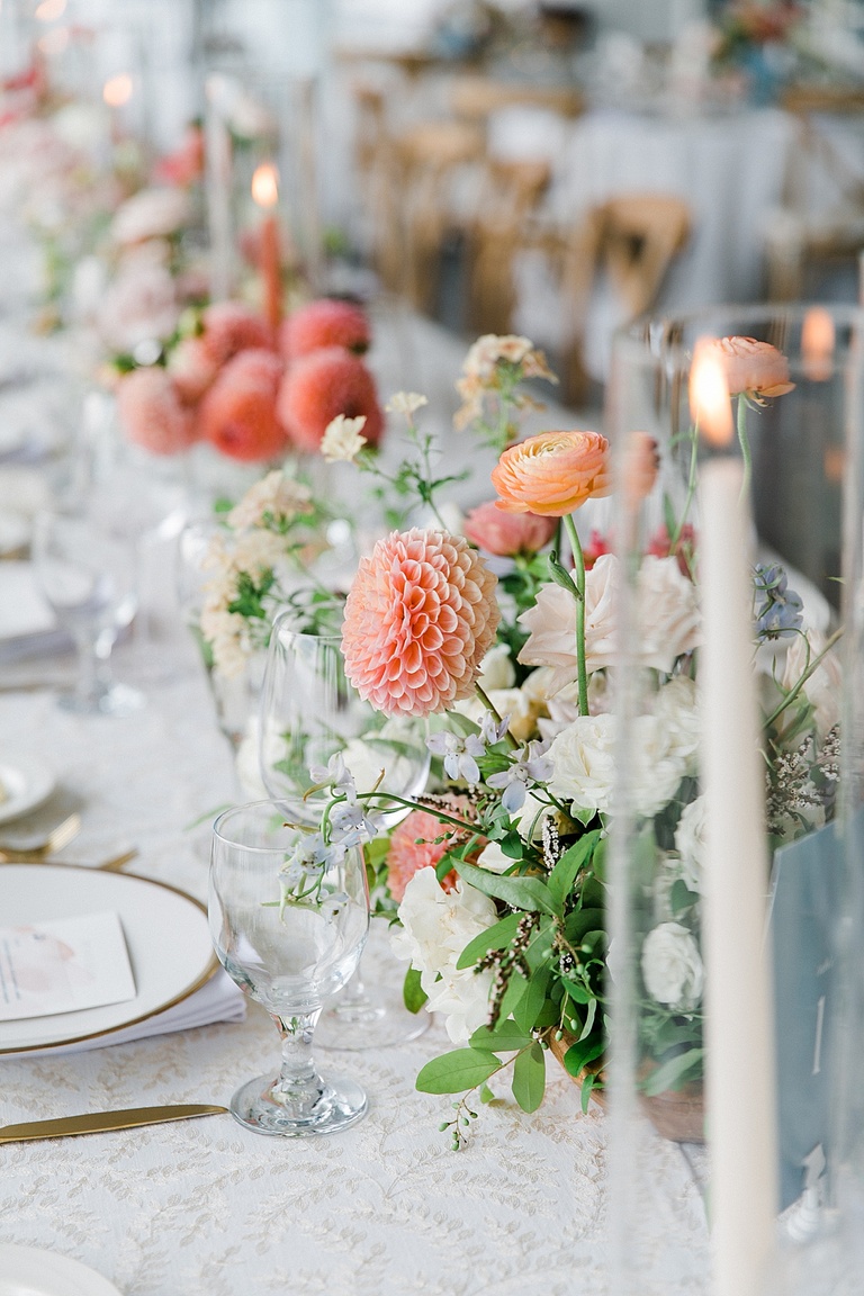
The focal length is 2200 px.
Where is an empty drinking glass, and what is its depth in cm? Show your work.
Position in the image: (288, 954)
Endpoints: (272, 801), (306, 1133)
Apparent size = sqrt((306 - 272)^2 + (1133 - 801)^2) = 334 px
Actual size: about 15.7 cm
Distance from the camera = focal length * actual size / apparent size = 2200 * 15.7 / 334 = 103.4 cm
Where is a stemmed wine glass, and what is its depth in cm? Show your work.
Position in the image: (372, 761)
Endpoints: (290, 610), (384, 1045)
Apparent size = sqrt((384 - 290)^2 + (1045 - 610)^2) = 445 px
Actual size: about 23.6 cm
Distance from the camera = focal length * actual size / apparent size = 2200 * 23.6 / 445 = 116.7 cm
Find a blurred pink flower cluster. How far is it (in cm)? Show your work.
Position in the image: (255, 383)
Endpoints: (120, 411), (361, 361)
Apparent size = sqrt((361 - 120)^2 + (411 - 361)^2) = 246 px
Actual size: about 19.4 cm
Distance from the camera = focal length * actual size / apparent size = 2200 * 19.4 / 246 = 173.5 cm
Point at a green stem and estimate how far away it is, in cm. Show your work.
Position in the image: (579, 614)
Endpoints: (572, 513), (584, 713)
Apparent size = sqrt((584 - 572)^2 + (713 - 513)^2) = 200 px
Actual size: about 9.2 cm
Distance from the camera = focal length * actual size / apparent size = 2200 * 9.2 / 200 = 101.2 cm
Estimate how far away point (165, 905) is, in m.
1.231
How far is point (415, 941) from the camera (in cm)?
105.2
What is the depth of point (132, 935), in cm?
120.0
